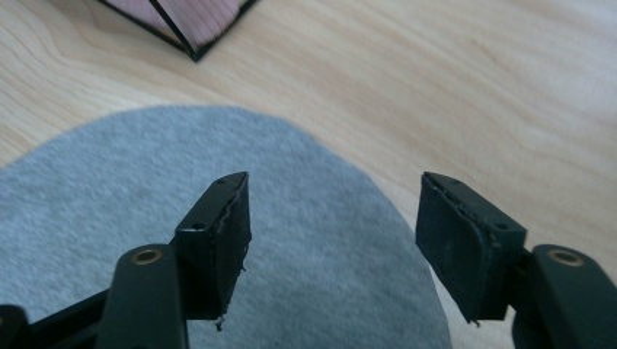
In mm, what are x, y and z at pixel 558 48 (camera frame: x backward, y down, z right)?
(-174, -70, 139)

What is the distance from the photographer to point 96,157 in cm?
15.1

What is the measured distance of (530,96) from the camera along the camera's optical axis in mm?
164

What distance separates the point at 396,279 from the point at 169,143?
12.1cm

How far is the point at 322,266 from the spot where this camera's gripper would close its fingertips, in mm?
38

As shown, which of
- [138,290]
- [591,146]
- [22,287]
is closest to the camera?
[138,290]

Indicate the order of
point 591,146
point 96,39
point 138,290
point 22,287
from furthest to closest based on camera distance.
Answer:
1. point 96,39
2. point 591,146
3. point 22,287
4. point 138,290

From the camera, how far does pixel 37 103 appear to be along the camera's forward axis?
0.551 feet

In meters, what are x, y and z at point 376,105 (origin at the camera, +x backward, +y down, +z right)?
(-0.164, -0.036, 0.035)

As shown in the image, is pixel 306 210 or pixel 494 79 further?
pixel 494 79

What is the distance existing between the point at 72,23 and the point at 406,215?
21.9 centimetres

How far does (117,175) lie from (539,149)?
0.204 m

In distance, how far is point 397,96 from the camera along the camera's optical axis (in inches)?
6.51

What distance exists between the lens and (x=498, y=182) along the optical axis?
0.149 m

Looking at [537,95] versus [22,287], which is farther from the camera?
[537,95]

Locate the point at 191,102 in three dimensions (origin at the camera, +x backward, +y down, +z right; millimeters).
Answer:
(-166, -38, -61)

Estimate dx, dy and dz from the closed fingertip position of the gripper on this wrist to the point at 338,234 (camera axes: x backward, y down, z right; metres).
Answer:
(-0.024, 0.020, 0.004)

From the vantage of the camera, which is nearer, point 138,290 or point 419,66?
point 138,290

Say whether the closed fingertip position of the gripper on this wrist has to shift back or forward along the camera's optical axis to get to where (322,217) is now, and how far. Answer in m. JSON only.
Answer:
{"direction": "forward", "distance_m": 0.027}

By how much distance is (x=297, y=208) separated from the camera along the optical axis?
14.1cm

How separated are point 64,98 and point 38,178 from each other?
4.8cm

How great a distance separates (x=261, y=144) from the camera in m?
0.151

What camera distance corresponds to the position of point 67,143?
15.2cm

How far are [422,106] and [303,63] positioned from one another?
2.67 inches

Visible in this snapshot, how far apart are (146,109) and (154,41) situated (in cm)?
5.0

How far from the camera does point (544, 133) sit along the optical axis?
15.7 centimetres

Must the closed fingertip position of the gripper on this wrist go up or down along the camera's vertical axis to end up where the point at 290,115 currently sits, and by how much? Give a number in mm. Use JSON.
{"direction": "up", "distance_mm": 37}
